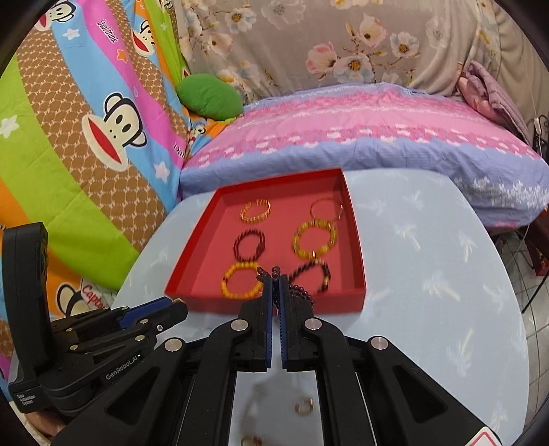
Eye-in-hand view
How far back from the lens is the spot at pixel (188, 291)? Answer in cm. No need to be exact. around 29cm
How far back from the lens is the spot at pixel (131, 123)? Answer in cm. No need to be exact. around 40cm
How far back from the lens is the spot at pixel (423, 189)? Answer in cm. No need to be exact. around 32cm
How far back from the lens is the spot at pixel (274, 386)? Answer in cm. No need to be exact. around 18cm
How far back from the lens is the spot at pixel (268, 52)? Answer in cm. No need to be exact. around 83cm
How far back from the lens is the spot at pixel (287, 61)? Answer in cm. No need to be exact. around 87cm
